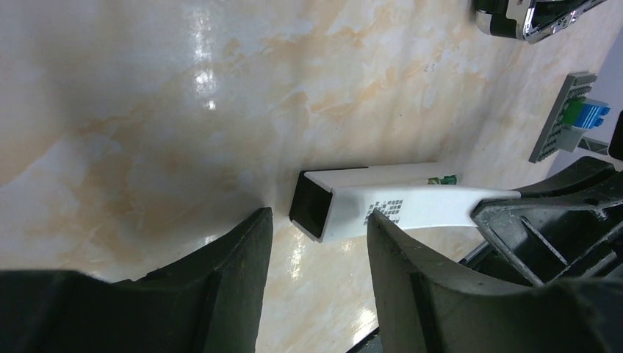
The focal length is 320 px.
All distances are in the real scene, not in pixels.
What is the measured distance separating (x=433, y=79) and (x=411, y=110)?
1.00 inches

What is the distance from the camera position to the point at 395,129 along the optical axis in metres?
0.197

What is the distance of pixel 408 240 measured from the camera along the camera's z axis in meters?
0.104

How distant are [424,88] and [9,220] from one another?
0.658ft

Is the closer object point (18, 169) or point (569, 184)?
point (18, 169)

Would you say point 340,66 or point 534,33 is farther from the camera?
point 534,33

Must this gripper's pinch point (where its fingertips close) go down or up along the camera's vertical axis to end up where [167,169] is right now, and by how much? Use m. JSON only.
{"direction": "up", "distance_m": 0.022}

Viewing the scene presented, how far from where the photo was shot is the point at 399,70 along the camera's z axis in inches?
6.87

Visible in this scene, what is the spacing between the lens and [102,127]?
92 mm

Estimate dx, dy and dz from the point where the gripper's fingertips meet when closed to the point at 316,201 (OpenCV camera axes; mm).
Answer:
(0, -7, 1)

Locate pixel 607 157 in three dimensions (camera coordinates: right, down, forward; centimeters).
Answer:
(49.4, -3.2, 53.3)

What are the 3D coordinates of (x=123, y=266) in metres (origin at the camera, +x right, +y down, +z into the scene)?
(-0.070, 0.033, 0.115)

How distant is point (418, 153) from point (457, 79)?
5.8cm

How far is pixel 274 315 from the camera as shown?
194mm

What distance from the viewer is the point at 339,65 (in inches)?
5.65

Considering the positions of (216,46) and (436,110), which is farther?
(436,110)

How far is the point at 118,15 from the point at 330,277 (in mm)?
189

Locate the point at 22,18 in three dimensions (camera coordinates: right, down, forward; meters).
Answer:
(-0.068, -0.036, 0.073)

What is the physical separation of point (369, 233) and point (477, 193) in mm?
100

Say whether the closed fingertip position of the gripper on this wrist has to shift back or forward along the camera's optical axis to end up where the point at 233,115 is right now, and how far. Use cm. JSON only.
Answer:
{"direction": "back", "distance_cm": 3.0}

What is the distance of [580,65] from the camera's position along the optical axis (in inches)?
17.42

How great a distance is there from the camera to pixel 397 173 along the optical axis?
0.621 ft

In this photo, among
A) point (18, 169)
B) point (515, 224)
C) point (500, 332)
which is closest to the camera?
point (500, 332)

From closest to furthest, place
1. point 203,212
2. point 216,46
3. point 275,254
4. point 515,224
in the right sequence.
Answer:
point 216,46, point 203,212, point 275,254, point 515,224

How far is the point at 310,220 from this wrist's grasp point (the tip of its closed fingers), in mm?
6

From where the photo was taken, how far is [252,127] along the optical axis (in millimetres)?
127

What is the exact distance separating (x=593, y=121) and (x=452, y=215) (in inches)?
15.48
